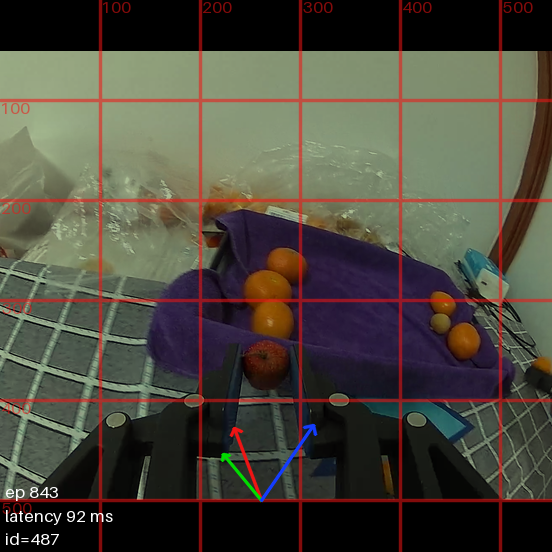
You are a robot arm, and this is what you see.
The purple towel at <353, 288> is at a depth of 29.3 centimeters.
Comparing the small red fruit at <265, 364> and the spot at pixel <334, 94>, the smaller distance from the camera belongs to the small red fruit at <265, 364>.
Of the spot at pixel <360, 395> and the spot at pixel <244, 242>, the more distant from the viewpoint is the spot at pixel <244, 242>.
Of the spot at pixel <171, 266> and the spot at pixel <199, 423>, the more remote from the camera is the spot at pixel <171, 266>.
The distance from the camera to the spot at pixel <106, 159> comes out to 25.3 centimeters.
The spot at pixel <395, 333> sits 24.4 centimeters from the camera.
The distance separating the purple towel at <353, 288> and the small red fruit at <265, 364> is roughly 21.0 centimeters.
